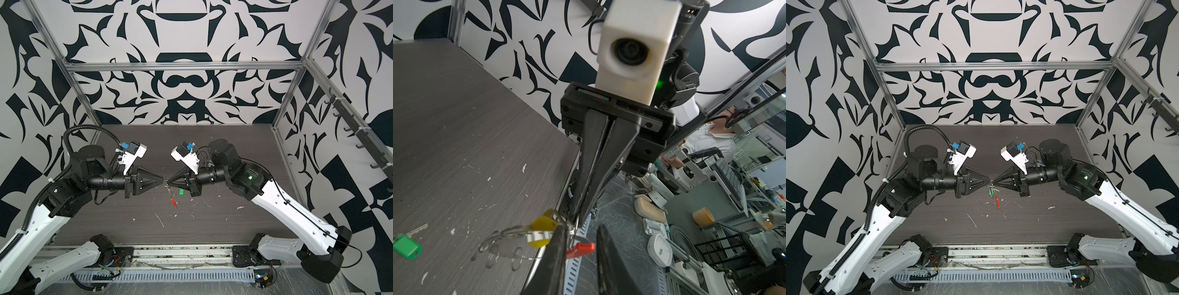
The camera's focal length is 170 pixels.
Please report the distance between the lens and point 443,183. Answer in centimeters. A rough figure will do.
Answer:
38 centimeters.
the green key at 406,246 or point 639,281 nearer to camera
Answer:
The green key at 406,246.
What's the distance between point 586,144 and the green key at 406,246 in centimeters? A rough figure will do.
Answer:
41 centimeters.
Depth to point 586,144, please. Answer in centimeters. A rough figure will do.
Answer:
13 centimeters.
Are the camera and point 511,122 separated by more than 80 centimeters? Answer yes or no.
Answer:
No.
